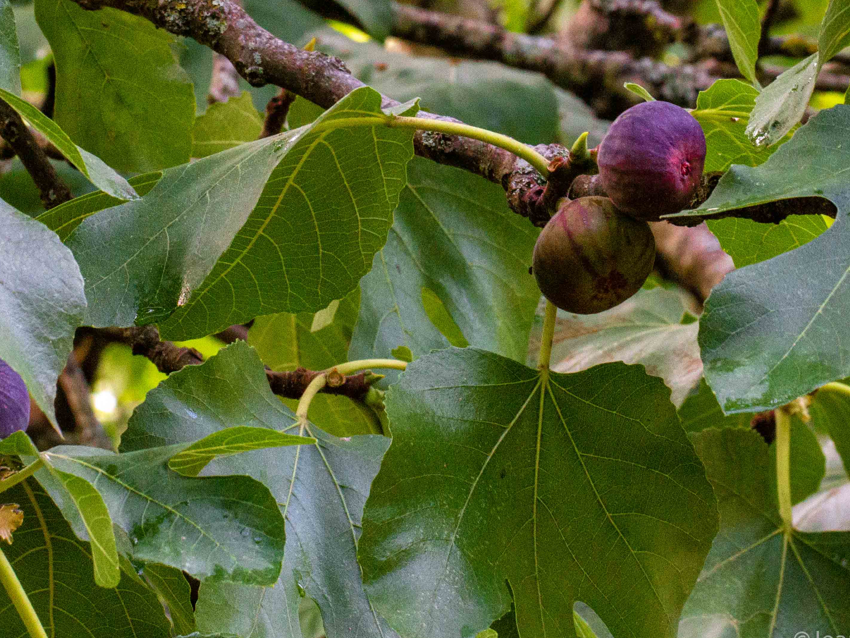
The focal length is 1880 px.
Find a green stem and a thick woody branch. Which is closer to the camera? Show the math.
Green stem: at (474, 135), depth: about 62.8 cm
Thick woody branch: at (238, 44), depth: about 70.1 cm
Depths: 62.8 < 70.1
Closer: green stem
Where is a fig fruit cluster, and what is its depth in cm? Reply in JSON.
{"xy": [620, 214], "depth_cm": 57.9}
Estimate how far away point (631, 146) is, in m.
0.571
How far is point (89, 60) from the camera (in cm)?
78.5
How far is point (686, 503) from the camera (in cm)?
62.2
